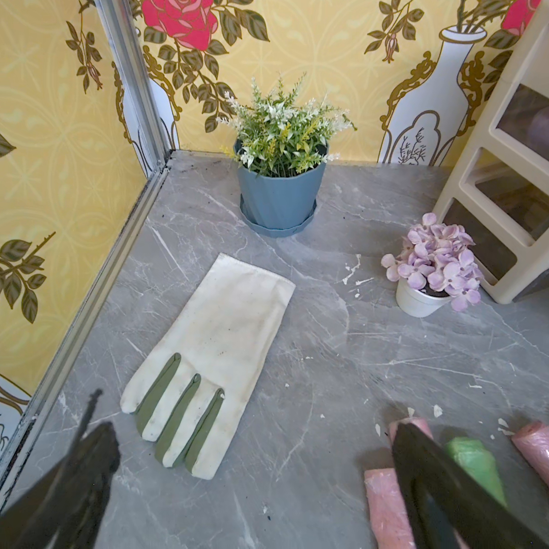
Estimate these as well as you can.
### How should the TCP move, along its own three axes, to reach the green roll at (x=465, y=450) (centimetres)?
20.5 to the right / 19.2 down / 12.4 forward

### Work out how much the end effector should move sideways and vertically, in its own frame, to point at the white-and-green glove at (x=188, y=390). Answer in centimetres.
7.3 to the left / 19.6 down

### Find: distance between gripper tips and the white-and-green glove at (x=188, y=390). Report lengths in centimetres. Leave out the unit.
28.8

